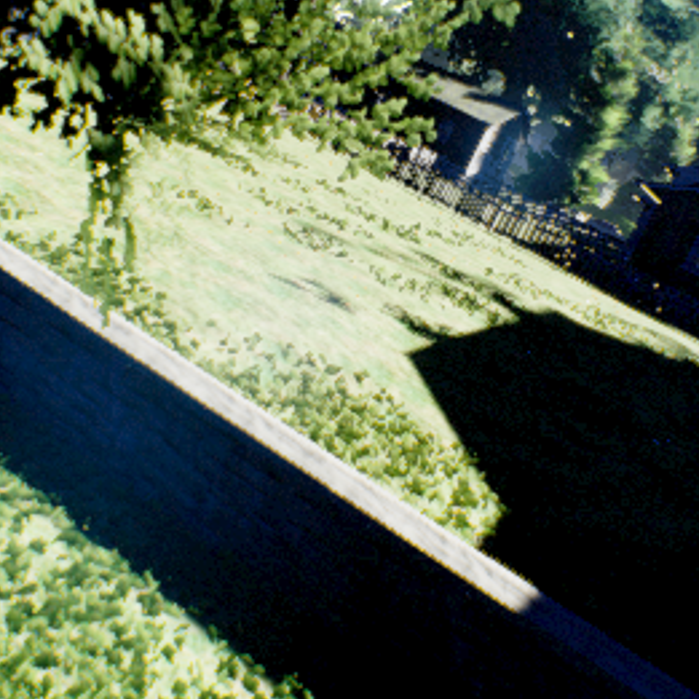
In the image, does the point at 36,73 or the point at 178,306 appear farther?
the point at 178,306

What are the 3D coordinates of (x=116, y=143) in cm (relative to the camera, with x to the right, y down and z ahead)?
(-85, -77, 314)

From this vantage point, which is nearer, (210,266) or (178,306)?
(178,306)

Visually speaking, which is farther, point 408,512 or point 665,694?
point 408,512

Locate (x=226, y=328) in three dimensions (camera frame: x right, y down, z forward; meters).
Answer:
(-1.28, -0.28, 9.26)

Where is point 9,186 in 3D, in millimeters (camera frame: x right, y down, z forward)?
(-4061, -2018, 10439)

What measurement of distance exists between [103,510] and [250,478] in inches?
34.7

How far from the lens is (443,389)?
10738mm

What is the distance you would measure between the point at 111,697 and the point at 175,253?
295 inches

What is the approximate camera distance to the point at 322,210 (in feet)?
64.1

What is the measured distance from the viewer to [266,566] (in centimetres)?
535

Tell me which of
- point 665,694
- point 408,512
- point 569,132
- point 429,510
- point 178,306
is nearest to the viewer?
point 665,694

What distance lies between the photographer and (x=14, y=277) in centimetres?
588

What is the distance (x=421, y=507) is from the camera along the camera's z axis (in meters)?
7.36

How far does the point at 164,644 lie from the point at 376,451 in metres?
3.52

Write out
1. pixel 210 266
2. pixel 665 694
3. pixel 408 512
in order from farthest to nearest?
1. pixel 210 266
2. pixel 408 512
3. pixel 665 694

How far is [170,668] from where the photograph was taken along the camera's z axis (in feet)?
14.6

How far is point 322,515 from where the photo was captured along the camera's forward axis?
517 cm

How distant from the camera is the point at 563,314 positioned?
70.6ft

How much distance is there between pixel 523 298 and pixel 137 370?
1642 centimetres

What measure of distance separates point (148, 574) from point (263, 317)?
5489 millimetres

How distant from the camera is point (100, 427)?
226 inches

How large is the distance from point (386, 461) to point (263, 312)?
3168mm
